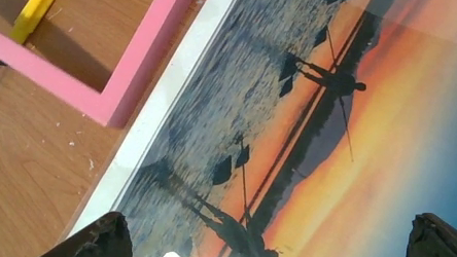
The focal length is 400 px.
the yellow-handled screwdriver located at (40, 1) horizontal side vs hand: left
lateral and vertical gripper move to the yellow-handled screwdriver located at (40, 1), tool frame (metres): left: 0.239, down: 0.037
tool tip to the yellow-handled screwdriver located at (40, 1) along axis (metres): 0.341
